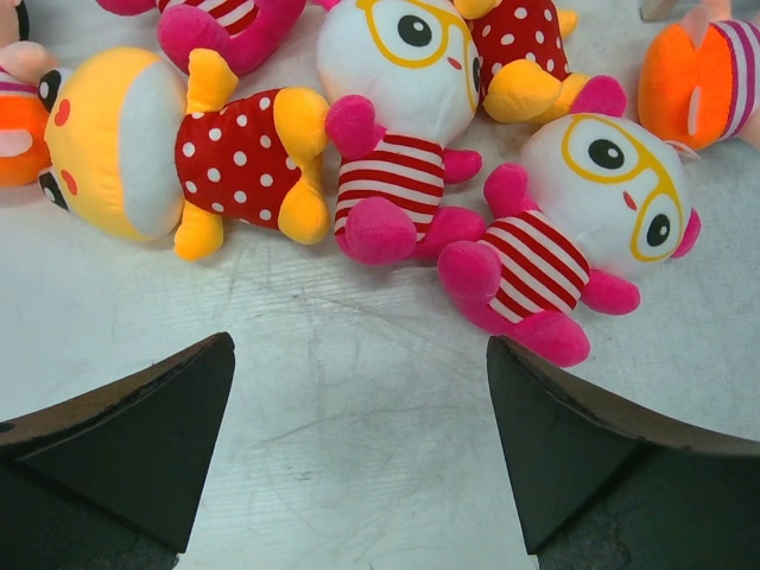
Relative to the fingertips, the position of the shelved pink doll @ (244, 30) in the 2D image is higher.
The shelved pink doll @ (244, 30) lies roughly 272 mm from the fingertips.
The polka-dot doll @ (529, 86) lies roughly 226 mm from the fingertips.
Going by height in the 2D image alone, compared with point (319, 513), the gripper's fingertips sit higher.
